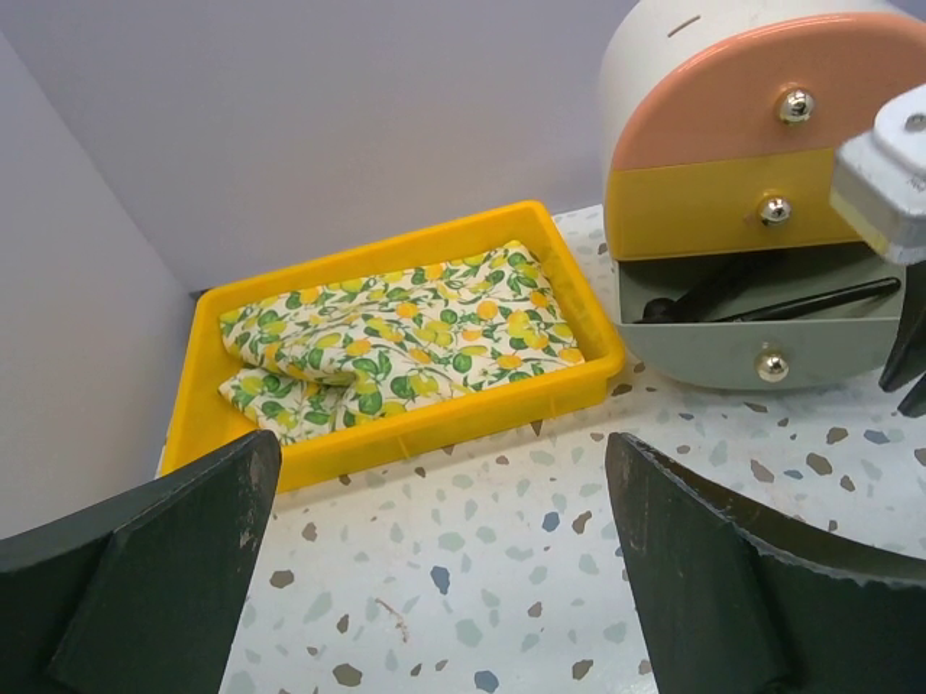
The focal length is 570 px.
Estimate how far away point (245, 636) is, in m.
0.398
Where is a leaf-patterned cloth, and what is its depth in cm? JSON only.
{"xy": [352, 353], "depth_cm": 47.0}
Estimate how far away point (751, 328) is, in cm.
38.5
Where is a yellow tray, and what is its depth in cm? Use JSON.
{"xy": [204, 425], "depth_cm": 49.9}
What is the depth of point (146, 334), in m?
0.609
